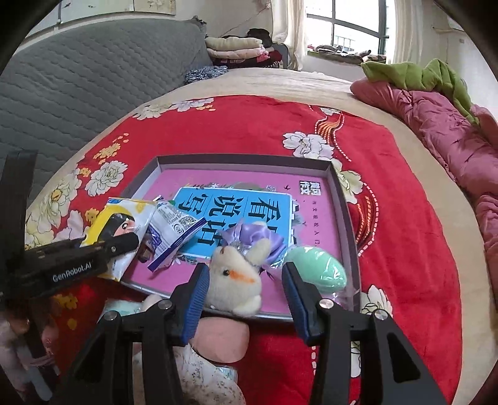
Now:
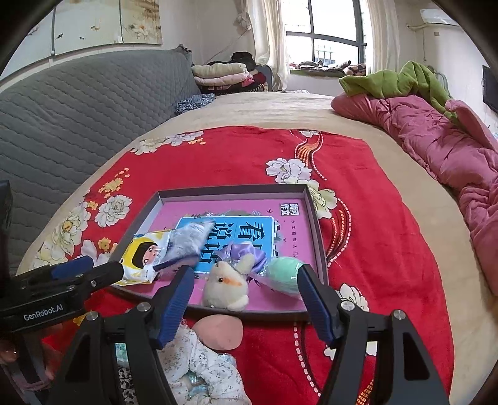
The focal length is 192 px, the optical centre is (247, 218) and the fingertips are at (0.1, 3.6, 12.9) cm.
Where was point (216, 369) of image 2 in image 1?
[214, 391]
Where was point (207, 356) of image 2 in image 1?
[202, 373]
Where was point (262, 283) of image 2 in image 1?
[276, 277]
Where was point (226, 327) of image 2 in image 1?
[229, 335]
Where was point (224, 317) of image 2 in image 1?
[227, 323]
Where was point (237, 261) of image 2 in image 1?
[248, 247]
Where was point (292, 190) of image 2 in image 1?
[313, 167]
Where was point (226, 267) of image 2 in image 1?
[234, 255]
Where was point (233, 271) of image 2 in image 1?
[244, 261]
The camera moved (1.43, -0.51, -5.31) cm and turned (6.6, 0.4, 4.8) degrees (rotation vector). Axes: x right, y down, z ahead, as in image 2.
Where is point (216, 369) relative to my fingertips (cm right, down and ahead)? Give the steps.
Same point in image 1: (214, 391)
Lens distortion: too large to triangulate
Estimated depth ≈ 12.5 cm
Right of the camera ≈ -2.7 cm
Down from the camera ≈ 13.0 cm
From the fingertips = (right, down, depth) - fingertips = (-2.7, 13.0, 12.5) - (0.1, 3.6, 12.9) = (-2.8, 9.4, -0.4) cm
Is that point where the fingertips would close? no
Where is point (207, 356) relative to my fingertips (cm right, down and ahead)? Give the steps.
Same point in image 1: (202, 373)
Lens distortion: too large to triangulate
Estimated depth ≈ 13.8 cm
Right of the camera ≈ -3.6 cm
Down from the camera ≈ 12.6 cm
From the fingertips = (right, down, depth) - fingertips = (-3.6, 12.6, 13.8) - (0.1, 3.6, 12.9) = (-3.7, 9.0, 0.9) cm
Is that point where the fingertips would close? no
